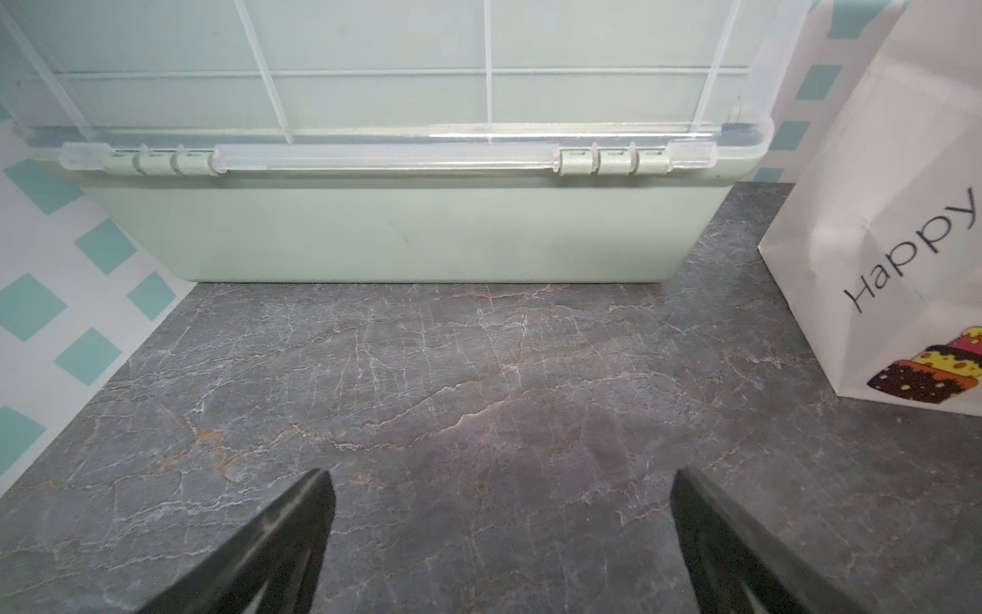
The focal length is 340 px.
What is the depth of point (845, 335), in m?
0.205
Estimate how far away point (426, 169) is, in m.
0.189
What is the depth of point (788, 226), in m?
0.262
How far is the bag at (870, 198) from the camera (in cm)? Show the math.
Actual span ~ 19.1 cm
Edge pixels: (870, 64), (870, 399)
Apparent span = 399 - 64 = 335 px
Distance = focal length * actual span / apparent span = 340 * 19.1 / 335 = 19.4 cm
